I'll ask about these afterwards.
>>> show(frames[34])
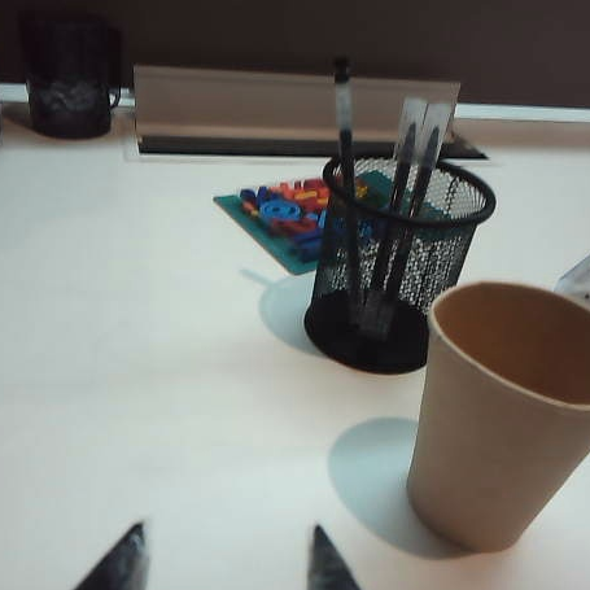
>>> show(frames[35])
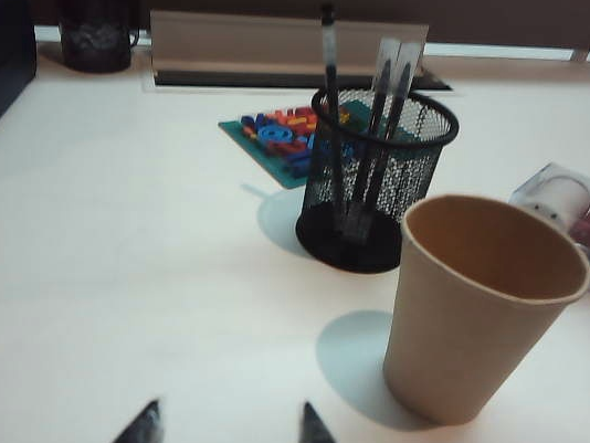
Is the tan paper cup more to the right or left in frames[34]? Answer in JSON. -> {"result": "right"}
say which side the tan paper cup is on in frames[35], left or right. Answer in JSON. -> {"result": "right"}
